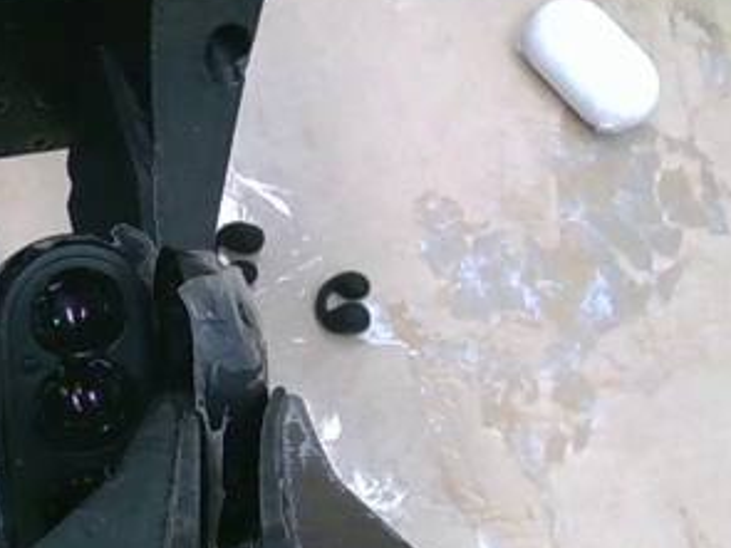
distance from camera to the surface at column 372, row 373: 40.8 cm
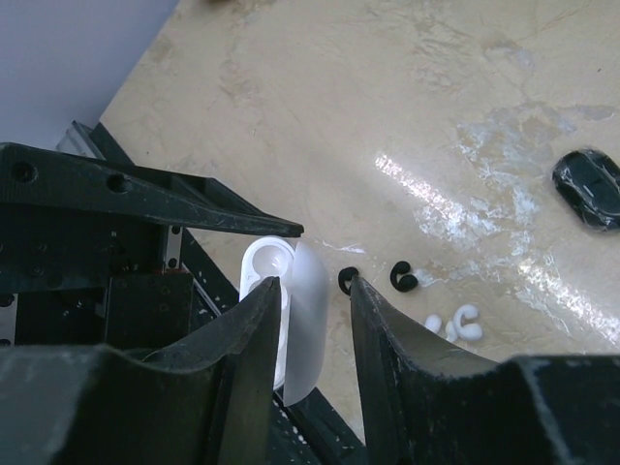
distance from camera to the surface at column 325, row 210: 38.7 cm
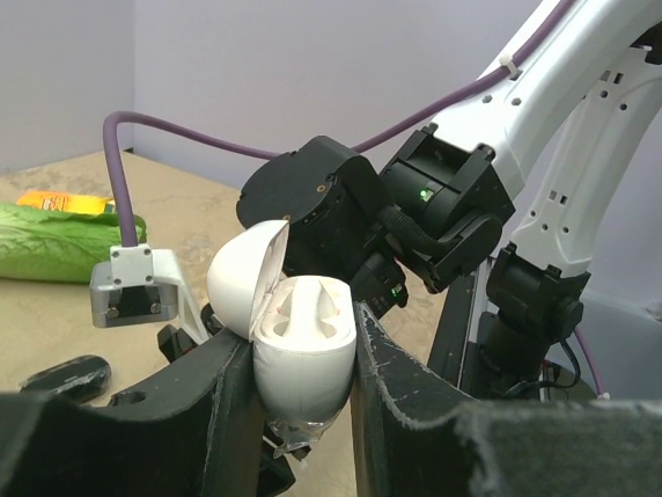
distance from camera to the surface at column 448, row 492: 3.5 cm
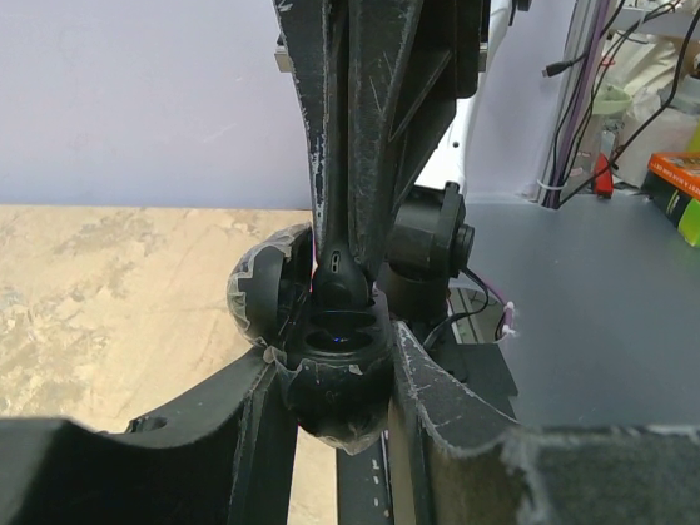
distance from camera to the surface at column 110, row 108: 66.5 cm
